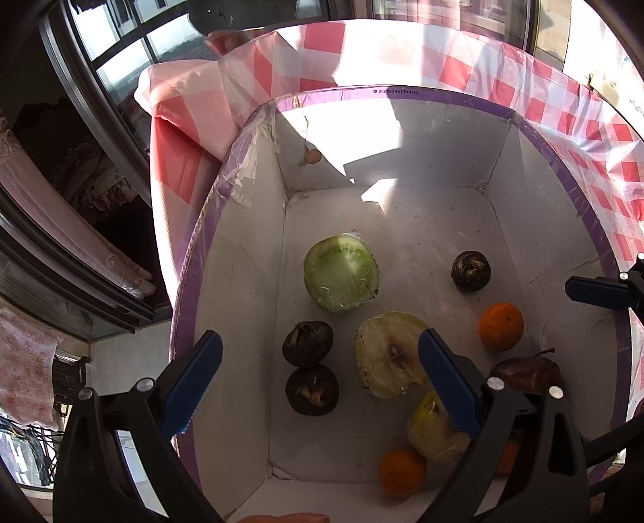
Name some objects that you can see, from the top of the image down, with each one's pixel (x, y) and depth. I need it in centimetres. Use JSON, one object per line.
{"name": "white cardboard box", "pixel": [475, 229], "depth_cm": 22.6}
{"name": "dark brown water chestnut", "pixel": [471, 270], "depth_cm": 18.6}
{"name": "green cut vegetable", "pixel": [341, 273], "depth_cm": 18.9}
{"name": "dark brown water chestnut", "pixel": [308, 342], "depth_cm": 16.9}
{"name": "pale cut fruit", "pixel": [385, 347], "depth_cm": 16.3}
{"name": "dark brown water chestnut", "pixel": [314, 391], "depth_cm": 16.1}
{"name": "pale cut fruit", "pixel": [431, 431], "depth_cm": 11.9}

